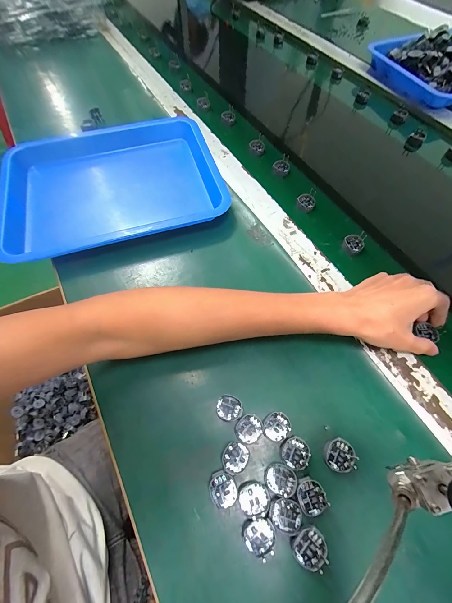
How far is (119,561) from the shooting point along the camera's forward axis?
1.255ft

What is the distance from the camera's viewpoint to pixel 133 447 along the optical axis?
273 mm

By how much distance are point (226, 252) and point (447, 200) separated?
0.49 meters

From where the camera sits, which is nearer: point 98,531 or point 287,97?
point 98,531

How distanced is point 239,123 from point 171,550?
0.68 meters

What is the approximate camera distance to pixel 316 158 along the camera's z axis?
1.16 m

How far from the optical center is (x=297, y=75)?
1159 millimetres

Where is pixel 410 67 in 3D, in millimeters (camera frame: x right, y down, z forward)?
(421, -534, 619)

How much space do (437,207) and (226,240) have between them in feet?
1.56

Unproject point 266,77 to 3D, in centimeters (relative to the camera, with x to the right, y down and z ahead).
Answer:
(14.2, -79.1, 95.0)

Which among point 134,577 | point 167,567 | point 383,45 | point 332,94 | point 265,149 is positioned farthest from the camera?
point 332,94

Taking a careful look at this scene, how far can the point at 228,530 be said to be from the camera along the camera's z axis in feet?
0.77

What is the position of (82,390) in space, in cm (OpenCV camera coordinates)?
(-39.1, 24.2, 71.9)

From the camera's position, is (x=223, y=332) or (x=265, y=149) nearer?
(x=223, y=332)

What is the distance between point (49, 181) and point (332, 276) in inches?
20.17

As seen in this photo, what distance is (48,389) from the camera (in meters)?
0.72

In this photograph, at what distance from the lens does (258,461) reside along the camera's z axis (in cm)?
25.7

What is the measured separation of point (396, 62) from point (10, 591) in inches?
42.26

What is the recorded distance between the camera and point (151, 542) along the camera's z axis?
0.773 feet

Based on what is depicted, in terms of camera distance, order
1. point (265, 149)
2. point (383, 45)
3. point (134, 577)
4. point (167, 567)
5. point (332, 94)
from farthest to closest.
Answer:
point (332, 94)
point (383, 45)
point (265, 149)
point (134, 577)
point (167, 567)

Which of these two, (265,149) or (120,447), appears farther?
(265,149)

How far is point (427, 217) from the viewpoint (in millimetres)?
578

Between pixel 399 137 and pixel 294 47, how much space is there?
79.5 centimetres
